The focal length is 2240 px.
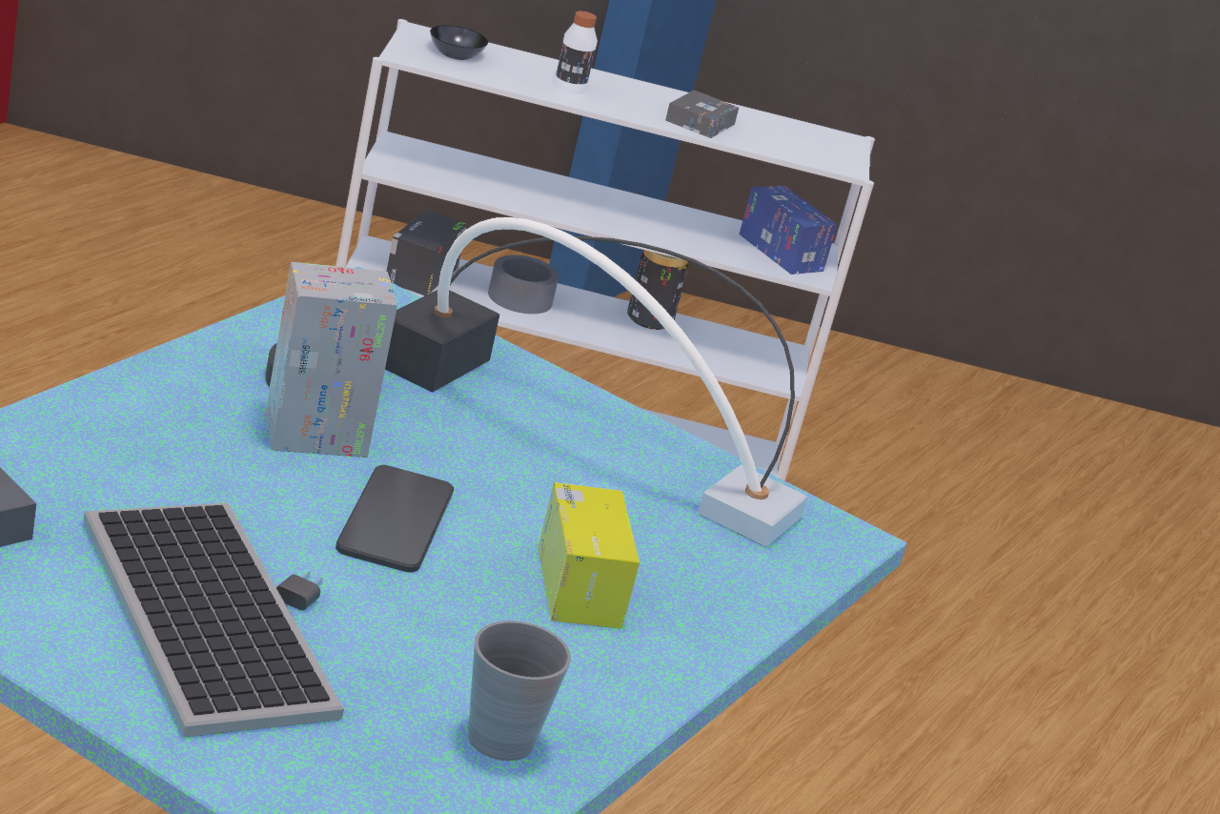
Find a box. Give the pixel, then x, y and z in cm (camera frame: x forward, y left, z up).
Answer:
(330, 359), at (207.9, 26.0, 4.4)

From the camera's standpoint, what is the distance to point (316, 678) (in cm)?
179.2

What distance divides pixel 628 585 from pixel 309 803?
1.290ft

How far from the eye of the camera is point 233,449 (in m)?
2.102

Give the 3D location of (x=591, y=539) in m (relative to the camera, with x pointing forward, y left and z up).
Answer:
(1.964, 0.016, -0.116)

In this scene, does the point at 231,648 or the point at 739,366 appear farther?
the point at 739,366

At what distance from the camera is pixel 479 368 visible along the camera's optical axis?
2353 mm

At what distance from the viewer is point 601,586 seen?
1.956m

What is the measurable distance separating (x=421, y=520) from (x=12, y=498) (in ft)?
1.216

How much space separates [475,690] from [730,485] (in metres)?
0.507

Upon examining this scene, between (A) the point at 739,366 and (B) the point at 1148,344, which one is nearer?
(A) the point at 739,366

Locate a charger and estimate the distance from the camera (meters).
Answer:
(299,591), 1.894 meters

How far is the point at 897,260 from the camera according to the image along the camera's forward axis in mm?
4719

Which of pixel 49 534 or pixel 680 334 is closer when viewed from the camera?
pixel 49 534

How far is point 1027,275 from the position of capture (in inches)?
185.09

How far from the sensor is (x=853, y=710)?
356.3 cm

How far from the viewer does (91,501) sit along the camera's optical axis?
197.3 cm

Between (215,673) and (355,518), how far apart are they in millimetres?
294

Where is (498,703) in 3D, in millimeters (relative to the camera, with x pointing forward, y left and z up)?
(1747, 87, -231)
